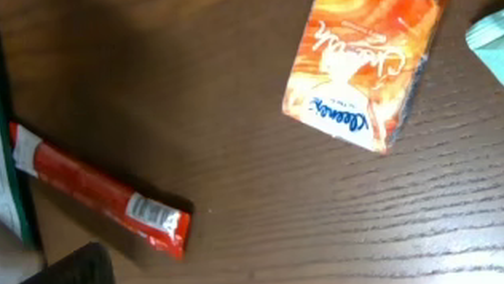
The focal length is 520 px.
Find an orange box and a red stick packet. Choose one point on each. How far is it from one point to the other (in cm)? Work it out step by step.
Orange box: pixel (362, 55), depth ≈ 21.8 cm
Red stick packet: pixel (145, 216), depth ≈ 31.2 cm
Difference in the image plane ≈ 15.2 cm
Depth difference = 31.2 − 21.8 = 9.4 cm
Total distance = √(difference in the image plane² + depth difference²) = √(15.2² + 9.4²) = 17.9 cm
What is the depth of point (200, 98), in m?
0.293
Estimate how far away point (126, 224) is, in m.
0.319
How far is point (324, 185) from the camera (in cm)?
27.2
